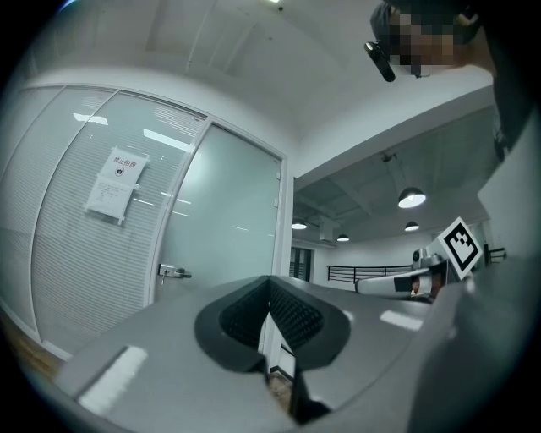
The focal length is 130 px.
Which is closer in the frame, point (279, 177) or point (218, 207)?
point (218, 207)

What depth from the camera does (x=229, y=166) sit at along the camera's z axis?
102.5 cm

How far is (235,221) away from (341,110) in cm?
171.3

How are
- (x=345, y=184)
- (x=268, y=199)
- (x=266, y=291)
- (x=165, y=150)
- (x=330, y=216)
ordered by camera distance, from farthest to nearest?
1. (x=330, y=216)
2. (x=345, y=184)
3. (x=268, y=199)
4. (x=165, y=150)
5. (x=266, y=291)

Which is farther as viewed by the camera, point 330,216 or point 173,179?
point 330,216

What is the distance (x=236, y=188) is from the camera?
102.1cm

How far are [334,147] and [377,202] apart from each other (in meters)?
4.397

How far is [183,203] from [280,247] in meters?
0.836

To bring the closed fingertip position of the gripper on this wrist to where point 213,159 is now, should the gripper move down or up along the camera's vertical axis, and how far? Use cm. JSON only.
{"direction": "up", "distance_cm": 51.7}

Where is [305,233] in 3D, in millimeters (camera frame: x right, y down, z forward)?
(1276, 674, 4495)

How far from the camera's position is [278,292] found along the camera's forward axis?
3.64 inches

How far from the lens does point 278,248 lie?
42.76 inches

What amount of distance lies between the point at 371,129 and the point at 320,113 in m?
0.965

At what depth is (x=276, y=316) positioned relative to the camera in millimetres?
89

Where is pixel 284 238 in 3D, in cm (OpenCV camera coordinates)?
(12.6, 21.1, 112.0)

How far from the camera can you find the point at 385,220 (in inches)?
162.92

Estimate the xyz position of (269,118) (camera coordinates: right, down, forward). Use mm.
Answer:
(-14, -1252, 1422)

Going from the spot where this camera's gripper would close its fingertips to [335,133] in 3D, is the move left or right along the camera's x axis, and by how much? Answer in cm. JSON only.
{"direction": "right", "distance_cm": 68.4}

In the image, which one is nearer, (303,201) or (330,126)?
(330,126)

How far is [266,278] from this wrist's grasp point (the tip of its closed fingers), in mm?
13

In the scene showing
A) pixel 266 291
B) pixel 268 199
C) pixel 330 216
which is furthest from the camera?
pixel 330 216

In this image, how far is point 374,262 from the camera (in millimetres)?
4012

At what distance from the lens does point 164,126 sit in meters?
0.727

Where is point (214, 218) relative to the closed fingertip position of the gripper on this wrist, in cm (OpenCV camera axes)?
(-41.1, -2.9, 76.3)

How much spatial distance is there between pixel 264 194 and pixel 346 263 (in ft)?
17.869

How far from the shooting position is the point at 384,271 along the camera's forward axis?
141.91 inches

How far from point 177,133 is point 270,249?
1260 mm
